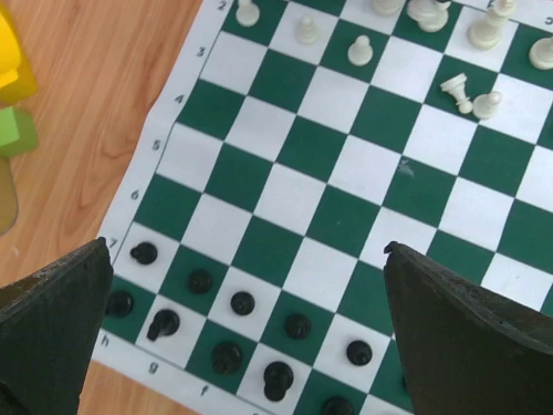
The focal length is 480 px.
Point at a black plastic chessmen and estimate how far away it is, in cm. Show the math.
Position in the image: (277, 374)
Edge pixels: (278, 361), (278, 401)
Apparent size = 401 - 361 = 40 px
Actual size ~ 2.4 cm
Depth = focal length * actual size / apparent size = 480 * 2.4 / 40 = 28.8 cm
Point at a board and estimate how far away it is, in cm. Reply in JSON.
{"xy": [313, 157], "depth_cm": 31.7}
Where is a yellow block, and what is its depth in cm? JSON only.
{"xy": [10, 85], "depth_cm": 33.1}
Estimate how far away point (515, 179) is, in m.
0.299
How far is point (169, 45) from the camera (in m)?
0.343
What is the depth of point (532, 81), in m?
0.306
